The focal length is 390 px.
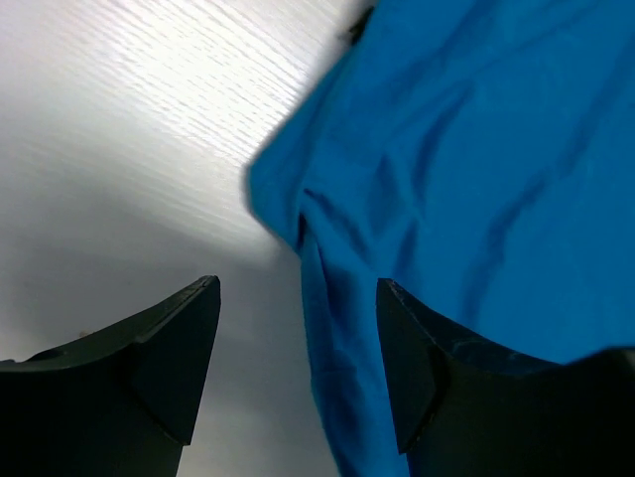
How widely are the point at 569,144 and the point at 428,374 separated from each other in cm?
24.3

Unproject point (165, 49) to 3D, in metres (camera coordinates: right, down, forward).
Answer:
(-0.058, -0.077, 0.154)

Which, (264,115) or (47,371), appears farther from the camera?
(264,115)

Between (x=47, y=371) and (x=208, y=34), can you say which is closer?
(x=47, y=371)

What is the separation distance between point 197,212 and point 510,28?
197mm

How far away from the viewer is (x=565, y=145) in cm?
25.3

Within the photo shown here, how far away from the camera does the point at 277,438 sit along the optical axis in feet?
0.74

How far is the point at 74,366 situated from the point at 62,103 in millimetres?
122

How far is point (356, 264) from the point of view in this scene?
210 mm

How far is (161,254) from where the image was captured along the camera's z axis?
174 mm

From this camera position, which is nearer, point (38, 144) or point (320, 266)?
point (38, 144)

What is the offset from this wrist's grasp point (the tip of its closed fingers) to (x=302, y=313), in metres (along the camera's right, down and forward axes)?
(0.001, 0.022, 0.062)

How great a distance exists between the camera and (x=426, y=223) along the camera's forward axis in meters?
0.22

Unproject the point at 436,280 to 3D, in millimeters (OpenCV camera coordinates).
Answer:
(77, 24, 238)

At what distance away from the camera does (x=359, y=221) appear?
207 mm

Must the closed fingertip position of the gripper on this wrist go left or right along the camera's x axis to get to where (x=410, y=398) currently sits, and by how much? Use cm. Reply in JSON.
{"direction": "right", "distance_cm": 3.1}

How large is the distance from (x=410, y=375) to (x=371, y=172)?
0.12m

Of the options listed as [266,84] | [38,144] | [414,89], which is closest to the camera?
[38,144]

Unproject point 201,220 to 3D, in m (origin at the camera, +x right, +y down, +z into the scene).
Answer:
(-0.049, -0.010, 0.177)

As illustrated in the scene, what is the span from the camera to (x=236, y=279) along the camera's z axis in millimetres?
191

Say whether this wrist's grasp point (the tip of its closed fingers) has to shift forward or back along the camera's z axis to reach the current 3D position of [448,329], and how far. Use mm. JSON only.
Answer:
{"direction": "back", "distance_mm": 56}

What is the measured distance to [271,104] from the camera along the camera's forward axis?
0.18 m

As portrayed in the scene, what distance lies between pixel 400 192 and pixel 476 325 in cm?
11.9

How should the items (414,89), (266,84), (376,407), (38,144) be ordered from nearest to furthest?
1. (38,144)
2. (266,84)
3. (414,89)
4. (376,407)

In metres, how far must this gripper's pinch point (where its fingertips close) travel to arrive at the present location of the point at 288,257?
0.05

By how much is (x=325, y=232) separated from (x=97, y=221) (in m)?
0.10

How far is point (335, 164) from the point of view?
0.19m
